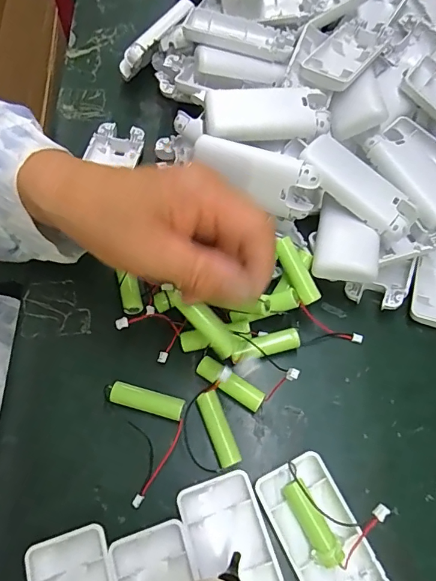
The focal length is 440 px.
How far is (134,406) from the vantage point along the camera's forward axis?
294 mm

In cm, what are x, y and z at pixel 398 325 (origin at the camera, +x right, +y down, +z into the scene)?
(13.6, 2.6, 33.3)

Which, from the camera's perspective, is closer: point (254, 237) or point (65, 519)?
point (254, 237)

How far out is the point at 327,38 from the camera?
396 millimetres

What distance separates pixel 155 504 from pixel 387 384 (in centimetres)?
17.7

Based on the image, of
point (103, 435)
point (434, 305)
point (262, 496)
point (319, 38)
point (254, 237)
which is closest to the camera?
point (254, 237)

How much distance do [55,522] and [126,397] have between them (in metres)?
0.085

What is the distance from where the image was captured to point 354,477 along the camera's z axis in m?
0.284

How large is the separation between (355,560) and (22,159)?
12.11 inches

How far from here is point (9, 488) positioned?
0.279 m

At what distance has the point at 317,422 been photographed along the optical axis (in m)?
0.299

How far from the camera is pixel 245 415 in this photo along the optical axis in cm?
30.3

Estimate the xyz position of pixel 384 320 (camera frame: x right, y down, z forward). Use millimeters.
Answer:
(125, 22, 333)

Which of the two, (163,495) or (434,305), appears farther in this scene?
(434,305)

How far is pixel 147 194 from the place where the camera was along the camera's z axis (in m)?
0.224

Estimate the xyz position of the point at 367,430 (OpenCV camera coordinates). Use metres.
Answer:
(0.101, 0.095, 0.298)

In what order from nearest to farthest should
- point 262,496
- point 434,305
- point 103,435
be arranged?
point 262,496, point 103,435, point 434,305

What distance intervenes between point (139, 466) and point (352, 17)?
0.425 m

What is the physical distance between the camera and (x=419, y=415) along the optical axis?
30.2cm

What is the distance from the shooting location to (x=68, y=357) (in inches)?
12.54

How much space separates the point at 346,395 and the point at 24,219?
9.59 inches

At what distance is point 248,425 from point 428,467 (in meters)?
0.120

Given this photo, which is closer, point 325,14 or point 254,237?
point 254,237
